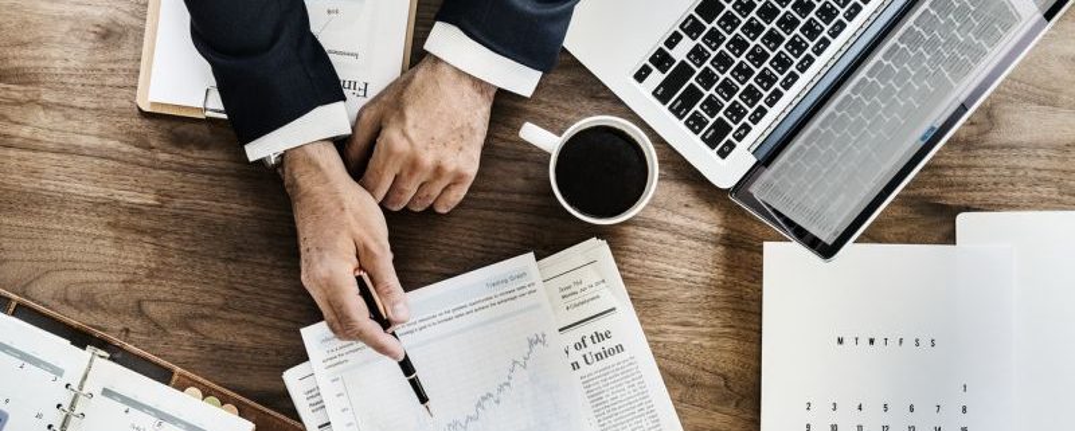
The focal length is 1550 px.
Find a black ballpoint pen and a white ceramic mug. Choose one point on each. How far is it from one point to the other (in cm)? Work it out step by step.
Black ballpoint pen: at (384, 325), depth ≈ 121.7 cm
White ceramic mug: at (582, 125), depth ≈ 120.6 cm
Offset across the image ≈ 22.0 cm
Depth offset = 121.7 - 120.6 = 1.1 cm
Straight-line distance = sqrt(offset across the image^2 + depth offset^2) = sqrt(22.0^2 + 1.1^2) = 22.0 cm
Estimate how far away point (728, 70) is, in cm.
122.5
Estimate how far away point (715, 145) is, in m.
1.228
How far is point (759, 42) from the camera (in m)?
1.226
